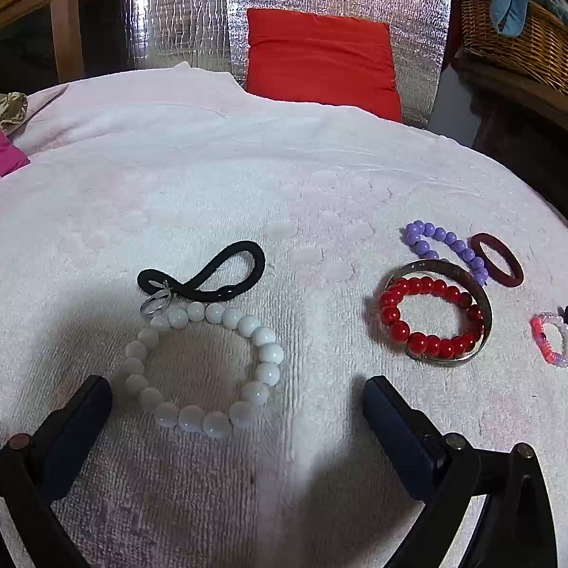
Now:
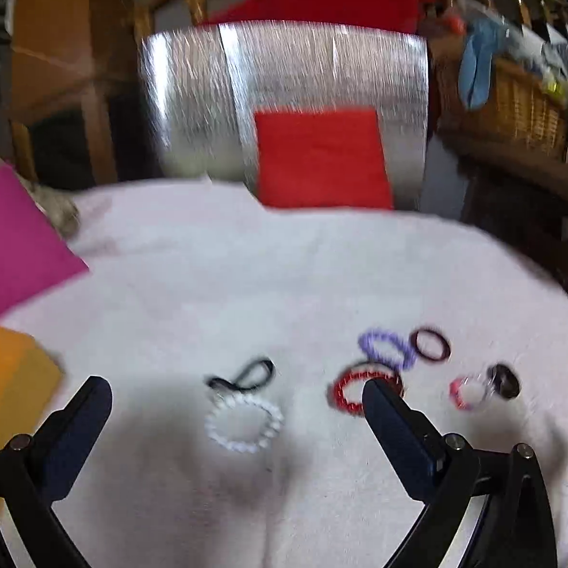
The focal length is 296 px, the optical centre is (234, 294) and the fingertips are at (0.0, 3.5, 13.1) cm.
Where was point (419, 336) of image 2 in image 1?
[482, 244]
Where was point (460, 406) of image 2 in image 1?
[548, 355]
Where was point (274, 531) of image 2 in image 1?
out of view
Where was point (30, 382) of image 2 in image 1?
out of view
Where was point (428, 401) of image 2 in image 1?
[513, 342]
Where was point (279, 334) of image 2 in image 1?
[275, 215]
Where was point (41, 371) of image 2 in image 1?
out of view
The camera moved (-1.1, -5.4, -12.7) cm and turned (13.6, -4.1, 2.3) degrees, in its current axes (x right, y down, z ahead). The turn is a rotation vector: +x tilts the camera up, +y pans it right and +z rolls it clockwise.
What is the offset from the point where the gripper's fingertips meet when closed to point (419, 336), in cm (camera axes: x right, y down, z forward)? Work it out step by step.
Same point in image 1: (482, 244)
Lens distortion: too large to triangulate
Depth by eye ≈ 28.6 cm
Right of the camera ≈ 20.9 cm
Down from the camera ≈ 4.8 cm
Offset = (right, down, depth) - fingertips = (20.9, 4.8, 28.6) - (0.0, 3.5, 13.1) = (20.9, 1.3, 15.5) cm
If I closed now, would that point be between the fingertips? no
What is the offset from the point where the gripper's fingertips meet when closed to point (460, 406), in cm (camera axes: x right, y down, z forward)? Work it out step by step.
Same point in image 1: (548, 355)
Lens distortion: too large to triangulate
Depth by eye ≈ 20.4 cm
Right of the camera ≈ 21.4 cm
Down from the camera ≈ 10.6 cm
Offset = (right, down, depth) - fingertips = (21.4, 10.6, 20.4) - (0.0, 3.5, 13.1) = (21.4, 7.1, 7.3) cm
If I closed now, would that point be between the fingertips? no
